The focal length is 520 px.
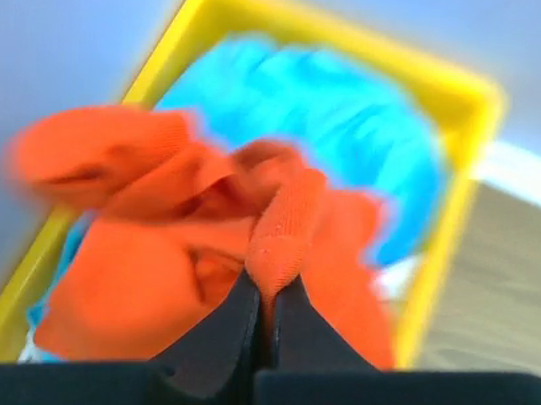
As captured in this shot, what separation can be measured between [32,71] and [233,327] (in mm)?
241

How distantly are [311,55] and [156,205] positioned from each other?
10.11 inches

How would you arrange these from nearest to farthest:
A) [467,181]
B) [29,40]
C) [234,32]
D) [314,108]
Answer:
[29,40]
[467,181]
[314,108]
[234,32]

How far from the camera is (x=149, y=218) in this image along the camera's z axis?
17.4 cm

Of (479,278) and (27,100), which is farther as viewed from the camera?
(479,278)

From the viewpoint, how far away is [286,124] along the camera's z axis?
1.233ft

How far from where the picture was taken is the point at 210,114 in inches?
14.58

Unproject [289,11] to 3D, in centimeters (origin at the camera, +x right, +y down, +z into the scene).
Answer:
(1.4, -14.3, 38.9)

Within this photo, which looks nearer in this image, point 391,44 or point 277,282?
point 277,282

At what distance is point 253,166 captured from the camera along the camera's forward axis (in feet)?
0.572

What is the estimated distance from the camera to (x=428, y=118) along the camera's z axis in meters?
0.399

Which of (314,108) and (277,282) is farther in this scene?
(314,108)

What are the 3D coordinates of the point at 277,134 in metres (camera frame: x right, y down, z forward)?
(0.005, -0.048, 0.372)

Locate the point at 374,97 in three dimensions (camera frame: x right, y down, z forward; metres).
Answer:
(0.077, -0.078, 0.383)

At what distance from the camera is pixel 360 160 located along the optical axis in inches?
14.54

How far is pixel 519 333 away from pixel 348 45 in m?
0.250

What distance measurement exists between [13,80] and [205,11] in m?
0.170

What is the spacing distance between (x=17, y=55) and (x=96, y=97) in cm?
9.1

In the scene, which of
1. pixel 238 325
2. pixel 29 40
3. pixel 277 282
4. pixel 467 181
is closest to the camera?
pixel 238 325

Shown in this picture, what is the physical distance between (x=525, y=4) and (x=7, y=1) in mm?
282

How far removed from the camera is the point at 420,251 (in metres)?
0.342

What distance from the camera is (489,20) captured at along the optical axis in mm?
327

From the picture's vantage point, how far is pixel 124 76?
37.6 cm
